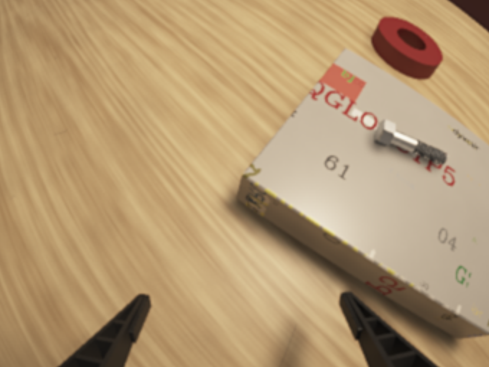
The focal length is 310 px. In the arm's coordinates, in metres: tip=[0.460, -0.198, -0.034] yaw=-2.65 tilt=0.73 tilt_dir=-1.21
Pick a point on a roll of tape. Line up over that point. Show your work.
Roll of tape: at (403, 53)
Where the gripper would land if lowered straight down: (237, 307)
Error right in the picture ≈ 0.137 m
Error up in the picture ≈ 0.180 m
Picture right, in the arm's axes = (cos(yaw), sin(yaw)) = (cos(-2.65), sin(-2.65)) = (-0.882, -0.472)
Picture up, in the arm's axes = (-sin(yaw), cos(yaw)) = (0.472, -0.882)
Move = error right × picture right + error up × picture up = 0.137 × (-0.882, -0.472) + 0.180 × (0.472, -0.882) = (-0.036, -0.223) m
Goal = tip + move = (0.460, -0.198) + (-0.036, -0.223) = (0.424, -0.421) m
Distance to move = √((-0.036)² + (-0.223)²) = 0.226 m
Lined up already (within 0.02 m)? 0.226 ≥ 0.02, so no
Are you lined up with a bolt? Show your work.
Bolt: at (407, 143)
Where the gripper would land if lowered straight down: (237, 307)
Error right in the picture ≈ 0.088 m
Error up in the picture ≈ 0.075 m
Picture right, in the arm's axes = (cos(yaw), sin(yaw)) = (cos(-2.65), sin(-2.65)) = (-0.882, -0.472)
Picture up, in the arm's axes = (-sin(yaw), cos(yaw)) = (0.472, -0.882)
Move = error right × picture right + error up × picture up = 0.088 × (-0.882, -0.472) + 0.075 × (0.472, -0.882) = (-0.042, -0.108) m
Goal = tip + move = (0.460, -0.198) + (-0.042, -0.108) = (0.418, -0.306) m
Distance to move = √((-0.042)² + (-0.108)²) = 0.116 m
Lined up (within 0.02 m)? 0.116 ≥ 0.02, so no
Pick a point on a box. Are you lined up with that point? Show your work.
Box: at (391, 196)
Where the gripper would land if lowered straight down: (237, 307)
Error right in the picture ≈ 0.074 m
Error up in the picture ≈ 0.048 m
Picture right, in the arm's axes = (cos(yaw), sin(yaw)) = (cos(-2.65), sin(-2.65)) = (-0.882, -0.472)
Picture up, in the arm's axes = (-sin(yaw), cos(yaw)) = (0.472, -0.882)
Move = error right × picture right + error up × picture up = 0.074 × (-0.882, -0.472) + 0.048 × (0.472, -0.882) = (-0.043, -0.077) m
Goal = tip + move = (0.460, -0.198) + (-0.043, -0.077) = (0.417, -0.275) m
Distance to move = √((-0.043)² + (-0.077)²) = 0.088 m
Lined up (within 0.02 m)? 0.088 ≥ 0.02, so no
